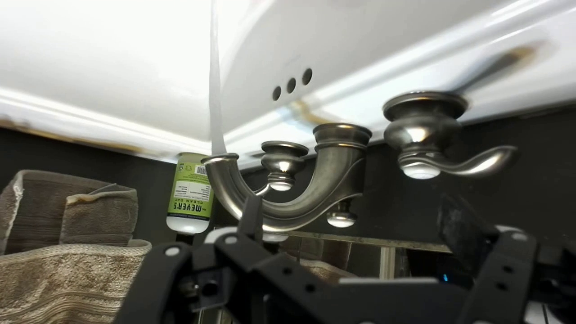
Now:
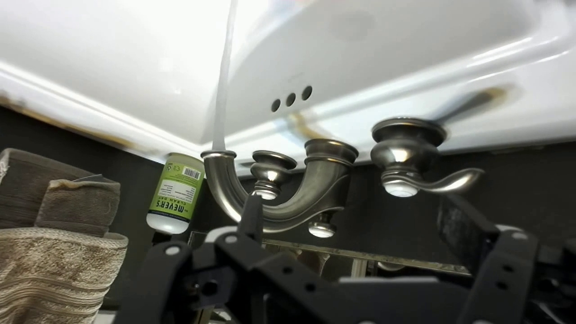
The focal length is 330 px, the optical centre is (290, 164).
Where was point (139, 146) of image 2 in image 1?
[148, 150]
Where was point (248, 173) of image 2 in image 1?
[260, 164]
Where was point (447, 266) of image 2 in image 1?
hidden
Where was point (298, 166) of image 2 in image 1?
[310, 152]
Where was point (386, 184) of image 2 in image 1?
[404, 168]
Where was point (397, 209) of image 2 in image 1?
[420, 190]
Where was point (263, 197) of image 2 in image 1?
[277, 190]
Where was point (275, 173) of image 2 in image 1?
[287, 164]
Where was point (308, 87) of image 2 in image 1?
[308, 70]
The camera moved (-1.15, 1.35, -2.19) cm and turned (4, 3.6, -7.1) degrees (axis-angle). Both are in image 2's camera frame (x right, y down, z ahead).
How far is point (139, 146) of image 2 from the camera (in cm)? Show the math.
In image 1: (148, 150)
Lens distortion: small
Corrected for the turn = (148, 150) rotated by (-4, -3.6, 7.1) degrees = (125, 154)
Parallax in x = 125 - 139 = -14 px
Pixels from centre = 125 - 290 = -165 px
Depth = (focal length * move right - pixels from centre * move ahead) / parallax = (330 * (-1.15) - (-165) * (-2.19)) / (-14) = (-379.5 - 361.35) / (-14) = -740.85 / (-14) = 52.9 cm
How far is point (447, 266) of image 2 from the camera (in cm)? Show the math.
In image 1: hidden, so can't triangulate
Depth by eye: about 27.5 cm
